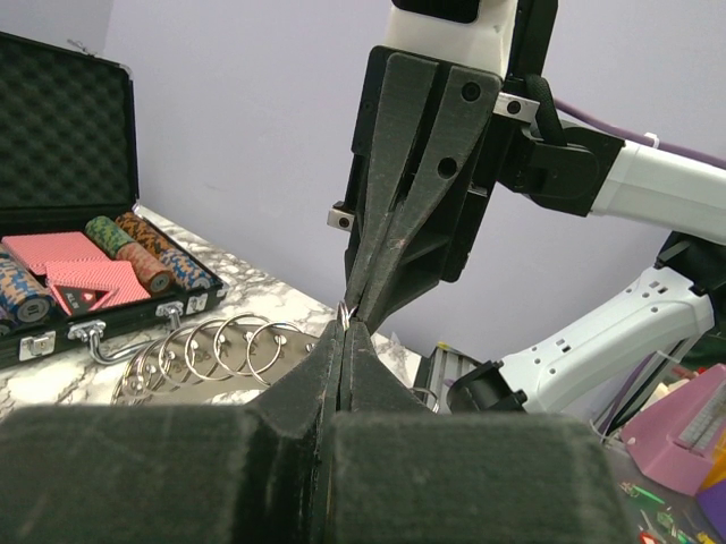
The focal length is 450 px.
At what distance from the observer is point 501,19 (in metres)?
0.173

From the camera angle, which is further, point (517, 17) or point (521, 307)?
point (521, 307)

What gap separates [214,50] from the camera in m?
0.712

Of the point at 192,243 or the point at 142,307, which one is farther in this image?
the point at 192,243

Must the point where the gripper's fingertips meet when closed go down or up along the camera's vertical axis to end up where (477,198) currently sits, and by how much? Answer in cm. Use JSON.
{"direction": "up", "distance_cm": 5.6}

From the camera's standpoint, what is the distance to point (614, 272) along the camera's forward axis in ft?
2.199

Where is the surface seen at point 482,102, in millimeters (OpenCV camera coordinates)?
(47, -70, 178)

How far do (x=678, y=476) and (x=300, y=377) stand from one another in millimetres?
824

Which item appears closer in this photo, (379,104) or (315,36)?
(379,104)

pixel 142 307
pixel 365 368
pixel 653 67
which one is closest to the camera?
pixel 365 368

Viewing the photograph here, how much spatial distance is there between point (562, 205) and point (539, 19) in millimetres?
116

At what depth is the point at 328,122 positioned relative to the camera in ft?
2.314

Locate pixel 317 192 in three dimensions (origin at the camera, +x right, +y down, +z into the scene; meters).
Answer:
(-0.082, -0.143, 0.745)

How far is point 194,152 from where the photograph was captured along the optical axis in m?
0.775

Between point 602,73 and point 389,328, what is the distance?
49.8 centimetres

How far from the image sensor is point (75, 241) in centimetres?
56.1

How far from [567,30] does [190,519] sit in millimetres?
695

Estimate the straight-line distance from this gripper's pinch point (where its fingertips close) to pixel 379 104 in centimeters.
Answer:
10.0

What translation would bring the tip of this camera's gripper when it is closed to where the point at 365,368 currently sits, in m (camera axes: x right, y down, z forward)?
(0.006, 0.002, -0.048)

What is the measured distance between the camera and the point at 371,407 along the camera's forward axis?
0.261 ft

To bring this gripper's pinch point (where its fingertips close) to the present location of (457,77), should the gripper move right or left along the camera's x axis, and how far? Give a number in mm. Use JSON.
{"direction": "right", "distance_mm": 43}

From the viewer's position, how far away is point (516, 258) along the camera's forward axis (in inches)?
27.65

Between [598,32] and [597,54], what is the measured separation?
27 mm

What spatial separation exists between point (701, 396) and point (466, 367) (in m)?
0.346

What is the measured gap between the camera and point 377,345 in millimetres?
708

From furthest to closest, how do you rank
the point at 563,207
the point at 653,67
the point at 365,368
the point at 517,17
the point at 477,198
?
the point at 653,67 > the point at 563,207 > the point at 517,17 > the point at 477,198 > the point at 365,368

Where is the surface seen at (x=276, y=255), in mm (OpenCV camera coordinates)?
(-161, -39, 797)
